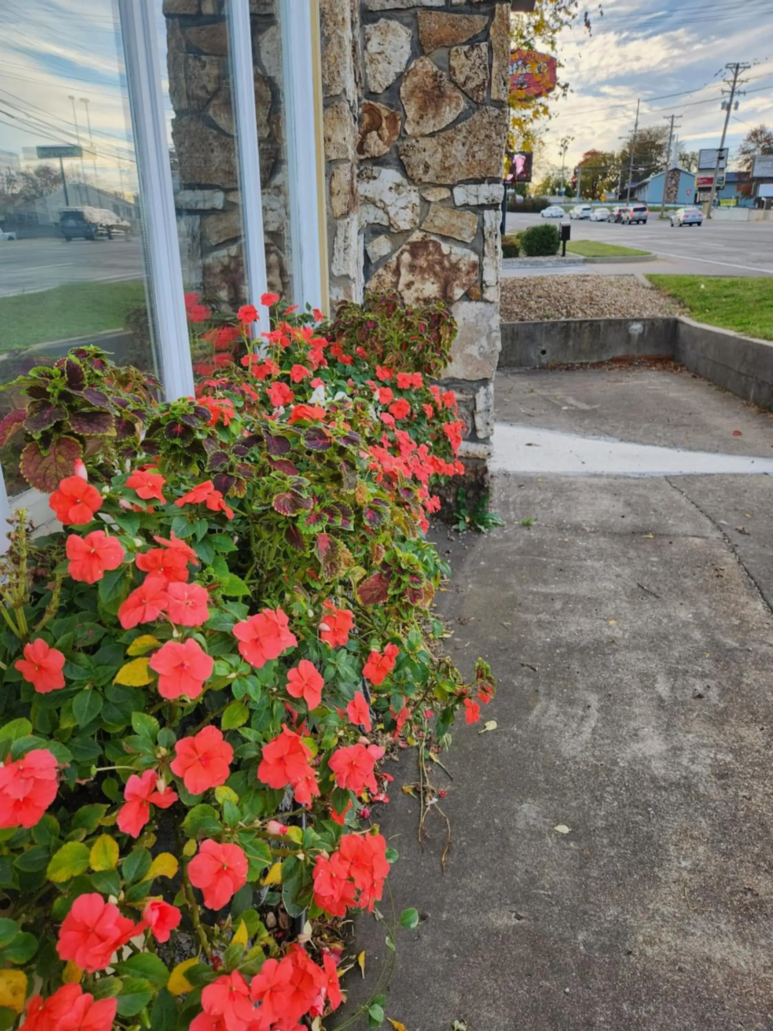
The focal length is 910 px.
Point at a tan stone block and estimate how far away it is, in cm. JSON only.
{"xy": [459, 151], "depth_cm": 351.0}
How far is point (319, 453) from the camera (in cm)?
234.4
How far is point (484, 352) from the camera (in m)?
3.692
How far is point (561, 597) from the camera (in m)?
3.331
